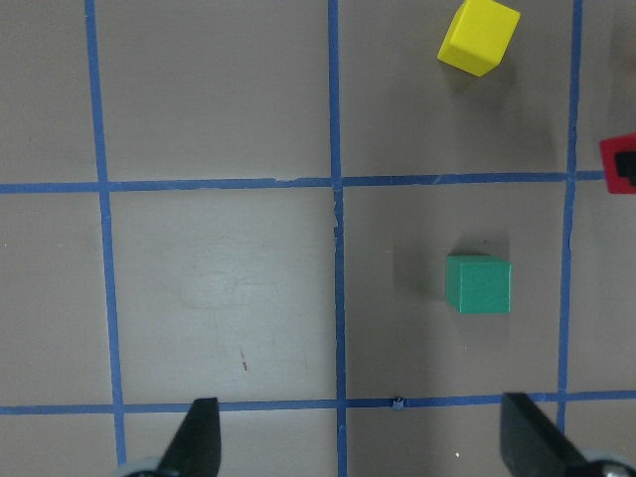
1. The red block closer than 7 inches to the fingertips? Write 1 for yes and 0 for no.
0
